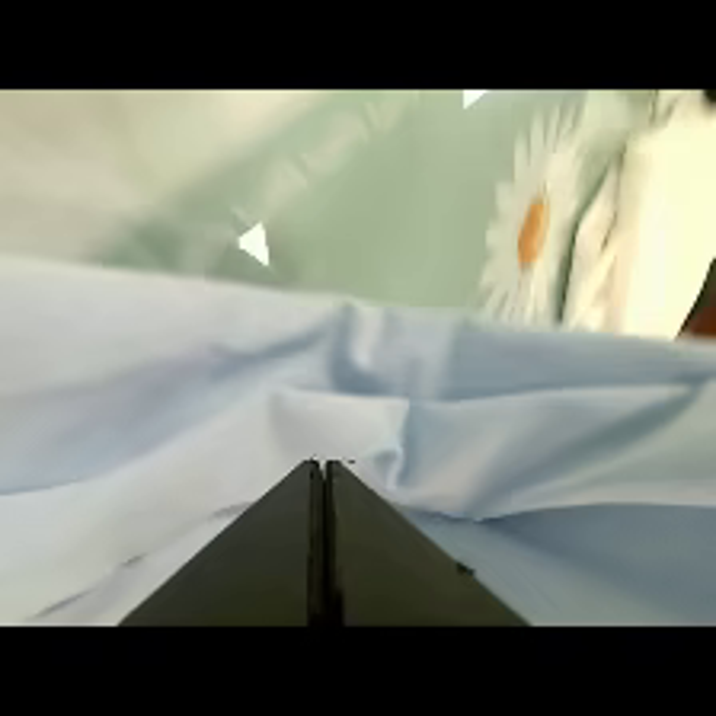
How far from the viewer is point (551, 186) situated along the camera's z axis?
435 mm

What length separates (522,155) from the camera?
1.289 ft

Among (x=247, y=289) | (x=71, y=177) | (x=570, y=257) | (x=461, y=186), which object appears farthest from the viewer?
(x=570, y=257)

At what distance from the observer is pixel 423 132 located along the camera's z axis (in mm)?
310

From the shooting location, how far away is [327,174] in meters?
0.27

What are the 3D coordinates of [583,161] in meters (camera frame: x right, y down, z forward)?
(0.150, -0.126, 0.462)

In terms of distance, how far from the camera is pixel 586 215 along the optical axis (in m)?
0.50

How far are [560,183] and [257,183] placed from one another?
0.858 ft

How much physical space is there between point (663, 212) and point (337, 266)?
1.209ft

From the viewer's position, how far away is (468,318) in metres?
0.40

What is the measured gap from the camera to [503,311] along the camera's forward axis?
0.43 metres

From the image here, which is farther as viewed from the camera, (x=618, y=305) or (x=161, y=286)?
(x=618, y=305)

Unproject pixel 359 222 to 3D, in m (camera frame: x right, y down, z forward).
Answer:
(0.010, -0.057, 0.295)

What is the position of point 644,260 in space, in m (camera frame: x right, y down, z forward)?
(0.230, -0.081, 0.568)

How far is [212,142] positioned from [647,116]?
0.41m

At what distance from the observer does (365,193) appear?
0.29 m

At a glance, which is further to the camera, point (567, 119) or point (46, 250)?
point (567, 119)

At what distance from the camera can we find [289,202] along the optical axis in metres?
0.26

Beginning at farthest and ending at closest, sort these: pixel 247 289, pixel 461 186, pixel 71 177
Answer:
1. pixel 461 186
2. pixel 247 289
3. pixel 71 177

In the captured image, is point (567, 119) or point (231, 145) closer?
point (231, 145)

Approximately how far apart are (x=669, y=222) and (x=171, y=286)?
470mm

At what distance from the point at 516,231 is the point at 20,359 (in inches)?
11.52
